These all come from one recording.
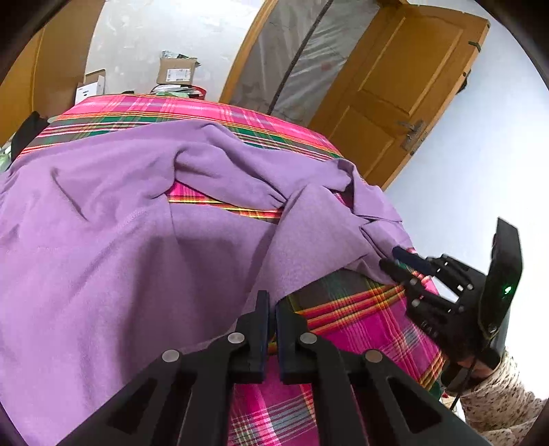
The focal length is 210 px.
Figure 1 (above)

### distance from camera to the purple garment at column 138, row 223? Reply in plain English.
The camera is 0.154 metres from the purple garment at column 138, row 223.

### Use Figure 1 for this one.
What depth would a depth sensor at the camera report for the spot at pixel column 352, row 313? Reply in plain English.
0.205 metres or so.

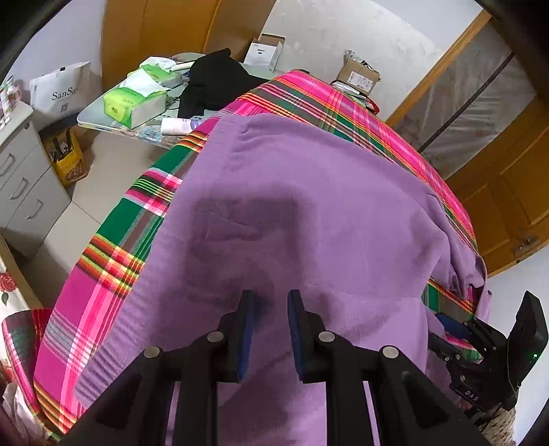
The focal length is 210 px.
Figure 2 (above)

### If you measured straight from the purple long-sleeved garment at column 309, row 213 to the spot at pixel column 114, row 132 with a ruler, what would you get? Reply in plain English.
They're about 0.434 metres apart.

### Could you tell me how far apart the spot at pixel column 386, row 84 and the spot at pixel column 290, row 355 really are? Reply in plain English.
I get 1.373 metres.

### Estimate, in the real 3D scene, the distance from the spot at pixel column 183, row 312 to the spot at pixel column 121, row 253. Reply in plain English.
I'd say 0.065 metres.

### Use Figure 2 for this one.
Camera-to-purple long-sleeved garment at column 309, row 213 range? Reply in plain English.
0.180 metres.

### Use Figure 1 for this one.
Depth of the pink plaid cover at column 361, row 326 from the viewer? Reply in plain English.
It's roughly 0.197 metres from the lens.

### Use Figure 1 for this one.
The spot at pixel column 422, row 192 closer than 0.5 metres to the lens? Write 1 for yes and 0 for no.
0

